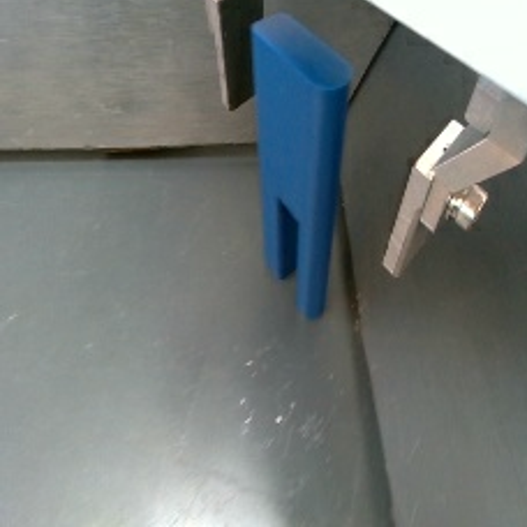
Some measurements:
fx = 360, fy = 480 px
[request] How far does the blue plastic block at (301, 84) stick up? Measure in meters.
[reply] 0.101 m.
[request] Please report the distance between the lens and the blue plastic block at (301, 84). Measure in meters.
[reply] 0.112 m.
